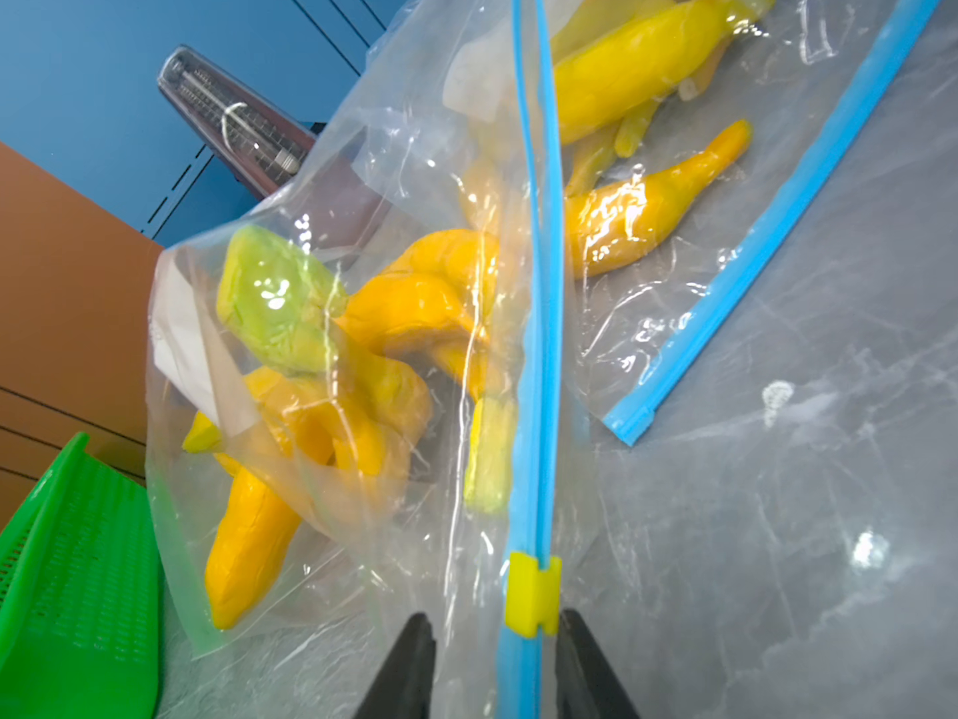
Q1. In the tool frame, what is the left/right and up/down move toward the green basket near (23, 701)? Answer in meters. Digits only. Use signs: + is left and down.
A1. [0.236, 0.147]

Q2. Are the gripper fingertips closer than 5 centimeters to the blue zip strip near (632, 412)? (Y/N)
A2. N.

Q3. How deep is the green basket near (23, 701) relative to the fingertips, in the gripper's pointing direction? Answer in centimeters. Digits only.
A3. 7.0

